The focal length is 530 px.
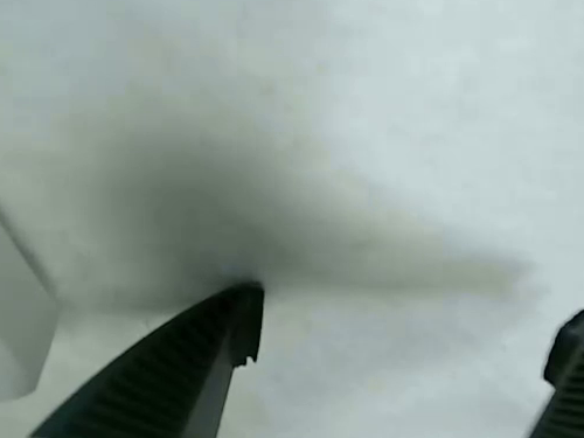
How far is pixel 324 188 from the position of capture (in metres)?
0.10

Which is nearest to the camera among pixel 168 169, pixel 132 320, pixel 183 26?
pixel 183 26

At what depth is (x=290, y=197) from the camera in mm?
99

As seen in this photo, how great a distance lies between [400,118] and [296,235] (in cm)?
3.4

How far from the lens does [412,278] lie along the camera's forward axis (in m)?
0.12

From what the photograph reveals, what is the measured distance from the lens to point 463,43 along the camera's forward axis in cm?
7.6

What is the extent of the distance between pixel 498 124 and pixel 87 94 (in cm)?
6.5

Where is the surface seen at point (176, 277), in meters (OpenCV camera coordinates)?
(-0.025, 0.013, 0.116)

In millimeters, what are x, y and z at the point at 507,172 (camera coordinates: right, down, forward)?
(39, -9, 99)

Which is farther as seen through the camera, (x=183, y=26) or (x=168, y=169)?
(x=168, y=169)

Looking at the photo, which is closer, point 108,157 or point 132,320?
point 108,157

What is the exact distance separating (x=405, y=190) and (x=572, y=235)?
0.04m

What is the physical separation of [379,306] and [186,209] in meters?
0.06

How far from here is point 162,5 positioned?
67mm

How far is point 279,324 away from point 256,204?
0.05 metres

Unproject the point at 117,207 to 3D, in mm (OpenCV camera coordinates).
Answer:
(-32, -2, 96)

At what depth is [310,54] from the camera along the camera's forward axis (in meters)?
0.07

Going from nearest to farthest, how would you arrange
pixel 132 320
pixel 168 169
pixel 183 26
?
pixel 183 26, pixel 168 169, pixel 132 320

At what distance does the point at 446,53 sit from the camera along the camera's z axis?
0.08m

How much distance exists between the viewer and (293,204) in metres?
0.10

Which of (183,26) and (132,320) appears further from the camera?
(132,320)

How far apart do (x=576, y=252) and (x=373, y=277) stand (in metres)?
0.05

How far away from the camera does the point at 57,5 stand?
0.214 ft
